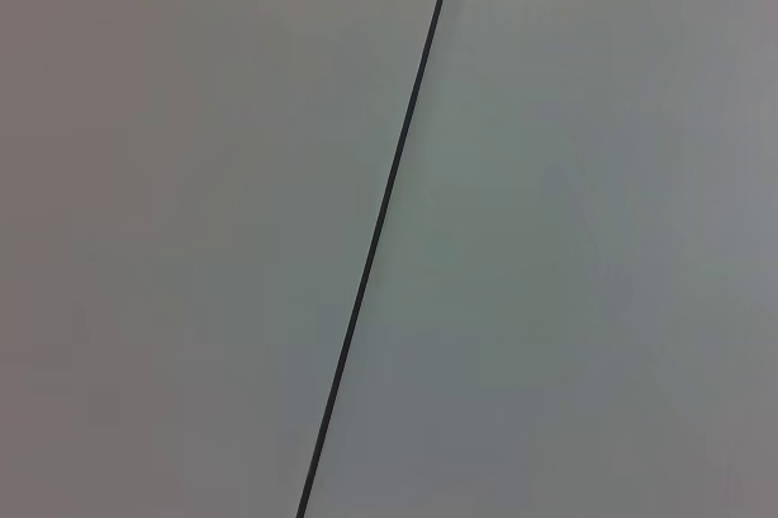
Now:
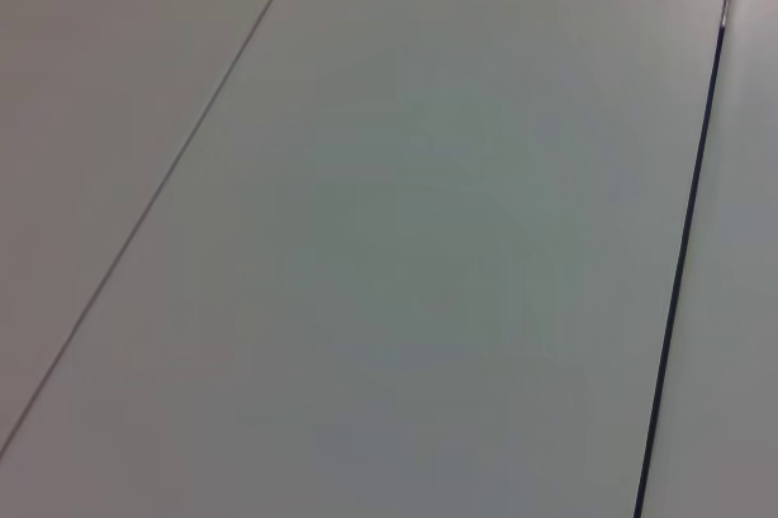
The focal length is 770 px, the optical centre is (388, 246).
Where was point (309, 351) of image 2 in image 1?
[20, 151]
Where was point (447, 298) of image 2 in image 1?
[180, 104]
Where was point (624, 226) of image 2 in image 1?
[365, 43]
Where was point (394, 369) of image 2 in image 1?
[118, 173]
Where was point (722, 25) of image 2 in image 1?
out of view
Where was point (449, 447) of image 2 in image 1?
[173, 251]
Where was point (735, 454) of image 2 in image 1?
[442, 255]
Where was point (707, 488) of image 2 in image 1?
[415, 285]
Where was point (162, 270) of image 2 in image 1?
out of view
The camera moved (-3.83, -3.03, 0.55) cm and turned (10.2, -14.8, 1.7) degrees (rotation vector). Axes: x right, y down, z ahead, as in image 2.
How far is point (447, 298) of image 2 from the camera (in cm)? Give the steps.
In image 1: (180, 104)
Lens distortion: small
With the camera's turn undone = (180, 104) rotated by (-10.2, 14.8, -1.7) degrees = (384, 249)
Disparity in x = 384 - 447 = -63 px
Pixels from centre = 384 - 388 = -4 px
Depth = (focal length · move right - pixels from centre · move ahead) / disparity = (770 · (-3.83) - (-4) · 0.55) / (-63) = (-2949.1 - (-2.2)) / (-63) = -2946.9 / (-63) = 46.8 cm
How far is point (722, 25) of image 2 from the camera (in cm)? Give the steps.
In image 1: out of view, so can't triangulate
Estimated depth ≈ 59.6 cm
